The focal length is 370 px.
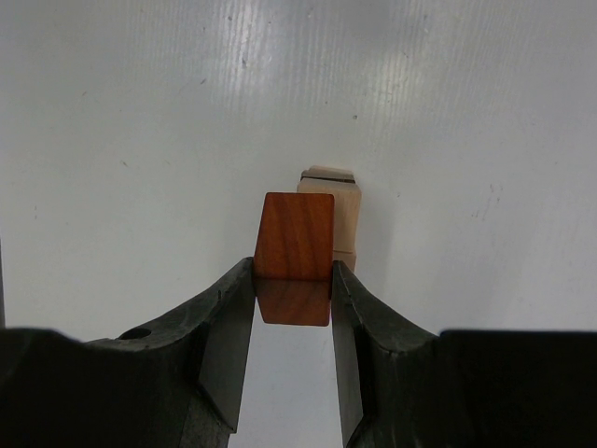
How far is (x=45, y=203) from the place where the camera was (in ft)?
0.969

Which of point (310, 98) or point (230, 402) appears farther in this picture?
point (310, 98)

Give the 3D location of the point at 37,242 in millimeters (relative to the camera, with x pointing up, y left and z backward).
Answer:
(-17, 225, -304)

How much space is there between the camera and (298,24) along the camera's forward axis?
24.8 centimetres

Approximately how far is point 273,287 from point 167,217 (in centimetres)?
18.3

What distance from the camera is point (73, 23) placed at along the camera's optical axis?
0.262 m

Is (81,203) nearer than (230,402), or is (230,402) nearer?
(230,402)

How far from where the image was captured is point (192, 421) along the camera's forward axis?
7.2 cm

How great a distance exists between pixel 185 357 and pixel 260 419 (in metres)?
0.296

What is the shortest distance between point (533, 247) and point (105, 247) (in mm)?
333

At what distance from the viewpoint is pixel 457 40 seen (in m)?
0.241

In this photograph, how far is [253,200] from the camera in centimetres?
27.8

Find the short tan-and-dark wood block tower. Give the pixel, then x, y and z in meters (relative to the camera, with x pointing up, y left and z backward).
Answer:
[345,219], at (0.001, -0.018, -0.171)

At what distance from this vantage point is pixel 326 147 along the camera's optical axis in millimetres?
265

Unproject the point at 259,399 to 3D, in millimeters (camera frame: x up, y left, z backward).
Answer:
(-155, 40, -317)

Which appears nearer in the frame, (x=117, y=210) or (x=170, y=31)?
(x=170, y=31)

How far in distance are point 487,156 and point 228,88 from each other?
7.49 inches

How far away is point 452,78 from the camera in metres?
0.247
